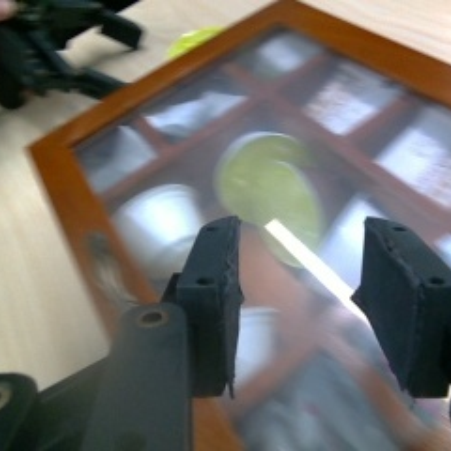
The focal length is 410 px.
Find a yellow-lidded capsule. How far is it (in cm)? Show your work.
Pixel: (273, 185)
Edge pixels: (249, 223), (312, 156)
Span in pixels = sqrt((312 - 249)**2 + (223 - 156)**2) = 92 px
Physical span ~ 4.6 cm
Distance from the camera = focal length * physical span / span in pixels = 410 * 4.6 / 92 = 20.5 cm
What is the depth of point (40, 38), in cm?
32.0
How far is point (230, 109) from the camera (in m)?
0.237
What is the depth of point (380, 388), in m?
0.135
